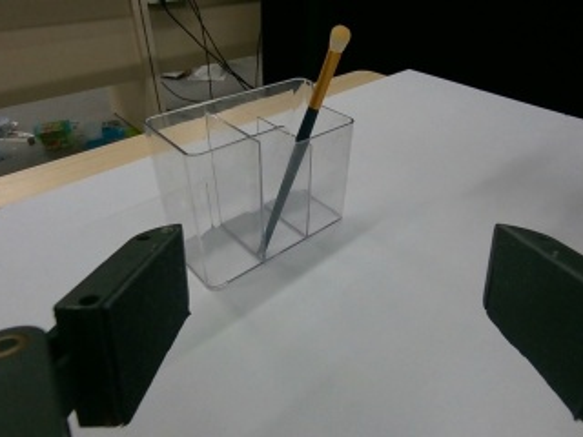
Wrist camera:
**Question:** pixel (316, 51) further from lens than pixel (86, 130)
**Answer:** No.

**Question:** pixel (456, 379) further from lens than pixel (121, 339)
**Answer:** Yes.

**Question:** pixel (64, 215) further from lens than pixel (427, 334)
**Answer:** Yes.

